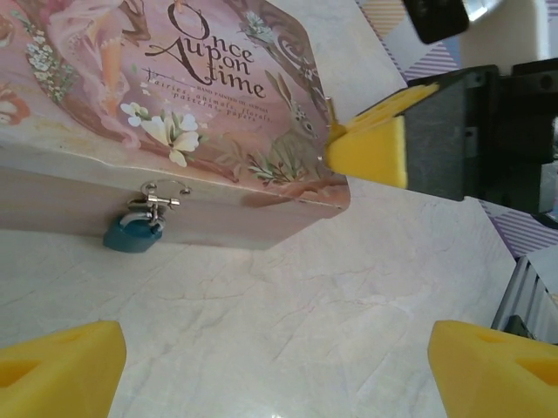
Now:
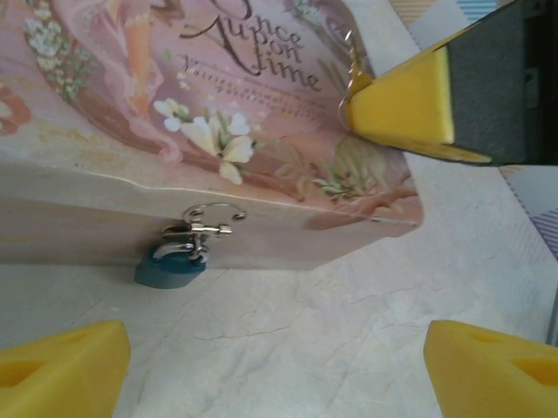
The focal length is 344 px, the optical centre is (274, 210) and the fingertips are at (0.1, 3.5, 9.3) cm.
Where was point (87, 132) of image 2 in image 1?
[69, 125]
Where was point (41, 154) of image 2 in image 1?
[36, 139]
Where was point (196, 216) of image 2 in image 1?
[151, 189]
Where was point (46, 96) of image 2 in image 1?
[41, 99]
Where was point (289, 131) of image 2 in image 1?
[232, 129]
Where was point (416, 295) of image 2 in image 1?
[364, 278]
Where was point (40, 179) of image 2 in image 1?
[36, 156]
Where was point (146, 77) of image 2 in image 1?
[116, 85]
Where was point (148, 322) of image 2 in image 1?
[119, 282]
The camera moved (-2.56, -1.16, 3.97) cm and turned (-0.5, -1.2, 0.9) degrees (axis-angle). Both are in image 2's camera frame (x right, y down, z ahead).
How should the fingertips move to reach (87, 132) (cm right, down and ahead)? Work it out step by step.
In image 1: (69, 125)
Lens distortion: small, but the shift is too small to rely on once the turn is undone
Estimated depth: about 9.1 cm
Right of the camera = (x - centre x) * depth / focal length = (87 - 274) * 9.1 / 344 = -4.9 cm
Down from the camera = (y - centre y) * depth / focal length = (132 - 210) * 9.1 / 344 = -2.1 cm
Offset = (right, down, depth) - fingertips = (-4.9, -2.1, 9.1) - (0.1, 3.5, 9.3) = (-5.0, -5.6, -0.2) cm
Would the fingertips close on that exact spot? no
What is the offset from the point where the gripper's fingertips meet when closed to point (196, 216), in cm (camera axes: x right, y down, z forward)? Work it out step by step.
In image 1: (151, 189)
Lens distortion: small
Corrected for the turn = (151, 189) rotated by (0.5, 1.2, -0.9) degrees = (159, 188)
Parallax in x = 159 - 196 = -37 px
Pixels from centre = 159 - 274 = -115 px
Depth = (focal length * move right - pixels from centre * move ahead) / parallax = (344 * (-2.56) - (-115) * 3.97) / (-37) = (-880.64 - (-456.55)) / (-37) = -424.09 / (-37) = 11.5 cm
Right of the camera = (x - centre x) * depth / focal length = (196 - 274) * 11.5 / 344 = -2.6 cm
Down from the camera = (y - centre y) * depth / focal length = (216 - 210) * 11.5 / 344 = 0.2 cm
Offset = (right, down, depth) - fingertips = (-2.6, 0.2, 11.5) - (0.1, 3.5, 9.3) = (-2.7, -3.3, 2.2) cm
Would the fingertips close on that exact spot? no
